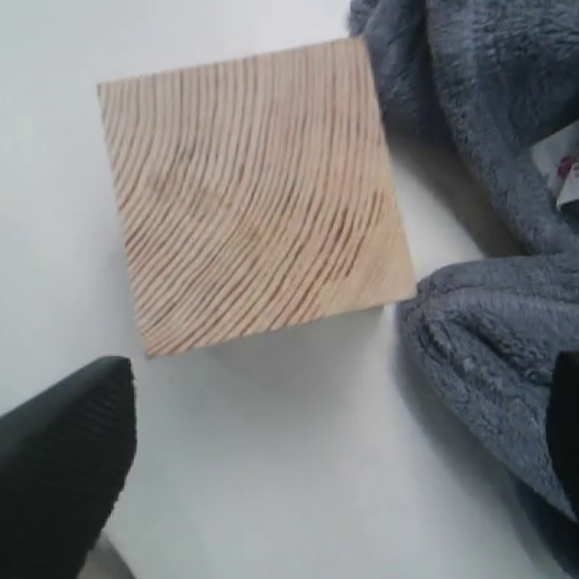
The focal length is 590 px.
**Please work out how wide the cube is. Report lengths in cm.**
7.8 cm

